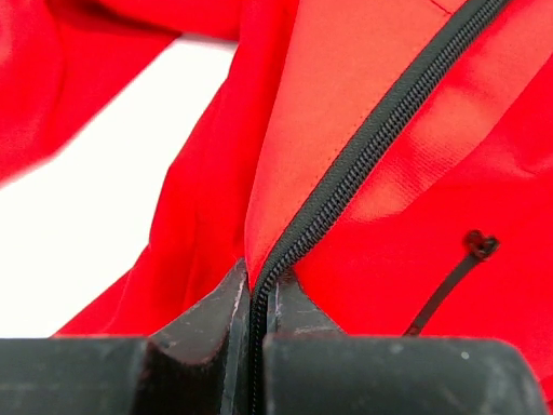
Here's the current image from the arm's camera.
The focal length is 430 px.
If I'm looking through this camera, how far away is the point at column 452, row 98? A rough figure will do. Spell it out.
Seven inches.

Which object has the greater depth, the point at column 375, row 257 or the point at column 68, row 150?
The point at column 68, row 150.

If I'm looking through this camera, how far away is the point at column 476, row 215? A rough figure will do. Spell it out.
Ten inches.

Which of the point at column 408, row 269 and the point at column 78, row 115 is at the front, depth-wise?
The point at column 408, row 269.

please estimate depth for the point at column 21, row 132
A rough figure will do. Spell it out.
Twelve inches.

Give me the direct distance from the point at column 68, row 150 to the point at column 408, row 269. A rough figure will do. Spell it out.
Ten inches.

